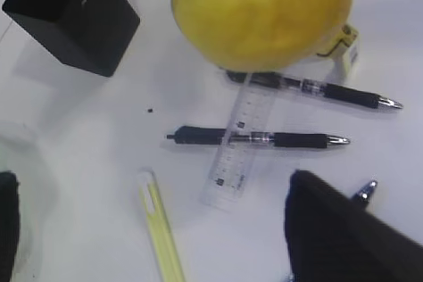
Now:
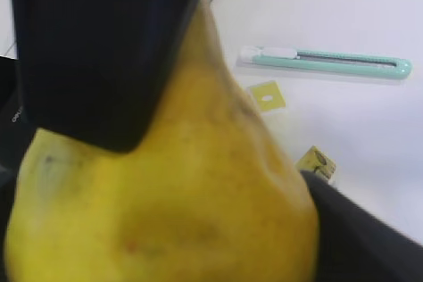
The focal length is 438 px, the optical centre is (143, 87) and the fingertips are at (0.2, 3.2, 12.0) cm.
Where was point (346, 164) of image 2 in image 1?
[368, 32]
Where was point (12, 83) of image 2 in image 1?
out of view
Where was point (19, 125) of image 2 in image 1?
[87, 6]
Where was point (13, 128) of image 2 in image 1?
[83, 10]
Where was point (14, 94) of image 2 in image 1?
out of view
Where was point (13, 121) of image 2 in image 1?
[83, 4]
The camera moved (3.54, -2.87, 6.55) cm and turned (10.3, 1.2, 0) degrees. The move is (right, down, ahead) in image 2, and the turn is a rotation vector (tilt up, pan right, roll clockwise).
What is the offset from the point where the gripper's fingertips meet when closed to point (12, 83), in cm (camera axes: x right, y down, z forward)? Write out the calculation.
In image 1: out of view, so can't triangulate
Estimated depth: about 33.5 cm
Right of the camera = (x - centre x) * depth / focal length = (12 - 143) * 33.5 / 438 = -10.0 cm
Down from the camera = (y - centre y) * depth / focal length = (83 - 87) * 33.5 / 438 = -0.3 cm
From the fingertips = (right, down, depth) - fingertips = (-10.0, -0.3, 33.5) - (0.2, 3.2, 12.0) = (-10.2, -3.5, 21.5) cm
Between the fingers? no
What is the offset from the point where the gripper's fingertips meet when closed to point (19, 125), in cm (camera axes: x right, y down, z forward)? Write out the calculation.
In image 1: (87, 6)
Lens distortion: small
Without the rotation = (87, 6) rotated by (-10.3, -1.2, 0) degrees = (79, 86)
Disparity in x = 79 - 19 = 60 px
Pixels from centre = 79 - 143 = -64 px
Depth = (focal length * move right - pixels from centre * move ahead) / disparity = (438 * 3.54 - (-64) * 6.55) / 60 = (1550.52 - (-419.2)) / 60 = 1969.72 / 60 = 32.8 cm
Right of the camera = (x - centre x) * depth / focal length = (19 - 143) * 32.8 / 438 = -9.3 cm
Down from the camera = (y - centre y) * depth / focal length = (125 - 87) * 32.8 / 438 = 2.8 cm
From the fingertips = (right, down, depth) - fingertips = (-9.3, 2.8, 32.8) - (0.2, 3.2, 12.0) = (-9.5, -0.4, 20.8) cm
Between the fingers? no
